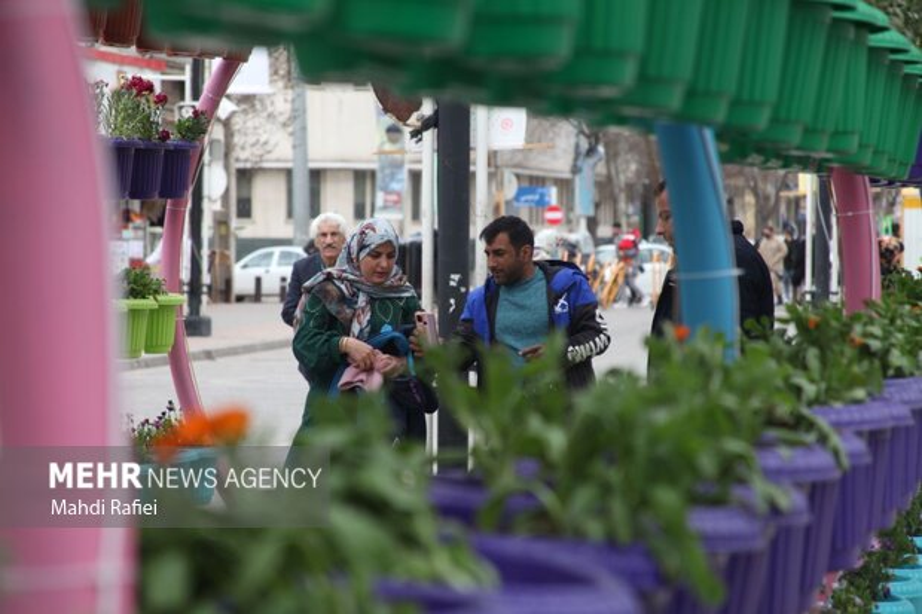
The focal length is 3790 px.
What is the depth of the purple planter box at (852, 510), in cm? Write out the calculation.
Edge pixels: (857, 436), (845, 569)
Physical span ≈ 31.7 cm
Apparent span = √((857 - 845)² + (569 - 436)²) = 134 px
Distance = focal length · physical span / apparent span = 3790 · 31.7 / 134 = 896.6 cm
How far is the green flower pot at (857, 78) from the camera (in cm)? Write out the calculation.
Edge pixels: (862, 0), (855, 154)
Physical span ≈ 39.9 cm
Apparent span = √((862 - 855)² + (154 - 0)²) = 154 px
Distance = focal length · physical span / apparent span = 3790 · 39.9 / 154 = 982.0 cm
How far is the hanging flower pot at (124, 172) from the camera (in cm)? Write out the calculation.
Edge pixels: (124, 138), (124, 199)
Physical span ≈ 25.1 cm
Apparent span = 199 - 138 = 61 px
Distance = focal length · physical span / apparent span = 3790 · 25.1 / 61 = 1559.5 cm
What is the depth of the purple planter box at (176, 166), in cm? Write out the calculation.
Edge pixels: (182, 141), (175, 199)
Physical span ≈ 25.5 cm
Apparent span = √((182 - 175)² + (199 - 141)²) = 58 px
Distance = focal length · physical span / apparent span = 3790 · 25.5 / 58 = 1666.3 cm
